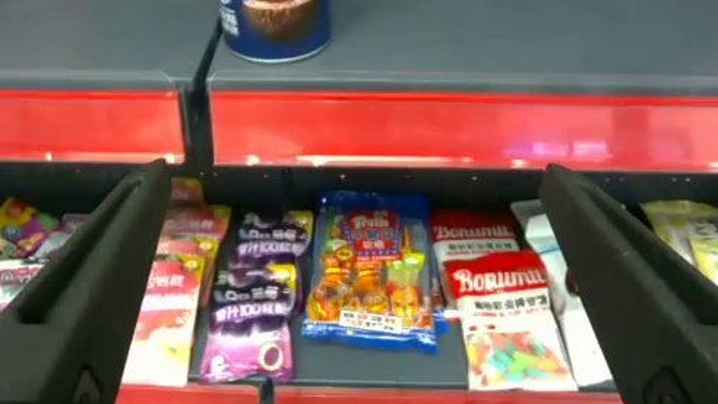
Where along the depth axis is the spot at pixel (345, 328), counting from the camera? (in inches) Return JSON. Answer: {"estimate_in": 22.4}
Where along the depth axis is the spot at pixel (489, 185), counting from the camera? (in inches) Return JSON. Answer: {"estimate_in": 28.8}
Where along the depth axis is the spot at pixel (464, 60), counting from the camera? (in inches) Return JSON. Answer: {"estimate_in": 10.8}
